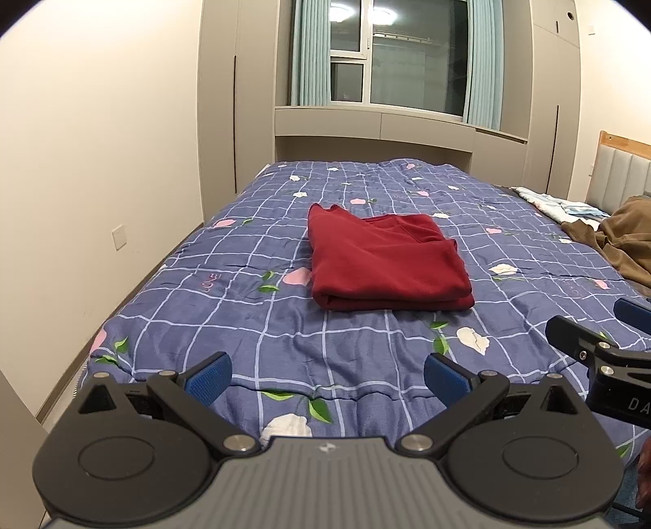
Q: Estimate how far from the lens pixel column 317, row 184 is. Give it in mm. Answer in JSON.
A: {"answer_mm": 918}
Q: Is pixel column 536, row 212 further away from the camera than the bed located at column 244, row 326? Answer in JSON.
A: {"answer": true}
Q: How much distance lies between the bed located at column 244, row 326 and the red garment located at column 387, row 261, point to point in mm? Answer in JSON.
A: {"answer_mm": 181}
